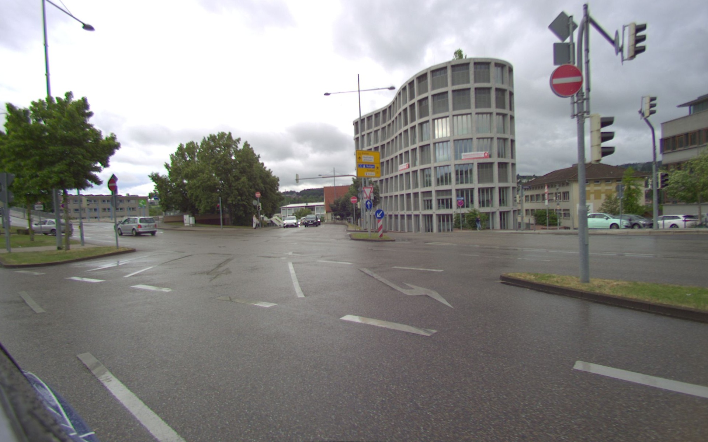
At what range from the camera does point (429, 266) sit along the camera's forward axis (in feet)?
35.2

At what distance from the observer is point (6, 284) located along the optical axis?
31.1 ft

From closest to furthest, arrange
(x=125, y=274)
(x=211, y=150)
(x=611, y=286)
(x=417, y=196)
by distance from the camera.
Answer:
1. (x=611, y=286)
2. (x=125, y=274)
3. (x=211, y=150)
4. (x=417, y=196)

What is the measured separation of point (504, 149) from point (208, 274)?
55.7 metres

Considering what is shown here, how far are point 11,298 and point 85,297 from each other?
1.66 metres

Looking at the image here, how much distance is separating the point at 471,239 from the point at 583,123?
14973 millimetres

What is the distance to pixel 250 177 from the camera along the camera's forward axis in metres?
49.0

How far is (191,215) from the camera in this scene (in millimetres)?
51783

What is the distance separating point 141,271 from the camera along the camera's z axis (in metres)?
11.1

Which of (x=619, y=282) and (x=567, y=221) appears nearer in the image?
(x=619, y=282)

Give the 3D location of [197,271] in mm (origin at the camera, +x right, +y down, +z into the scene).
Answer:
(-4512, 1491, 10979)

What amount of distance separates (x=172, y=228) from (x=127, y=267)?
3687cm

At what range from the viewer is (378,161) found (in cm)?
2435

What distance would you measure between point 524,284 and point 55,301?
31.0 feet

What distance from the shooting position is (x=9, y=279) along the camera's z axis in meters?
10.3

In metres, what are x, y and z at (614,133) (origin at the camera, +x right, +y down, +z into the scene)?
(4.75, -1.50, 6.57)

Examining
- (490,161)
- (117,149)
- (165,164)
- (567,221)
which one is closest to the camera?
(117,149)

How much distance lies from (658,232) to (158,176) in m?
50.1

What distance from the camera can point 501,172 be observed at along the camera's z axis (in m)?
56.0

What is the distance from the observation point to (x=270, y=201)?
59786 mm

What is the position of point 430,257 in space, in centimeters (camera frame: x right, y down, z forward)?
(291, 129, 1302)

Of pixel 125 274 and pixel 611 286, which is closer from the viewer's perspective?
pixel 611 286

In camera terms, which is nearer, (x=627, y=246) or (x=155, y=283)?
(x=155, y=283)
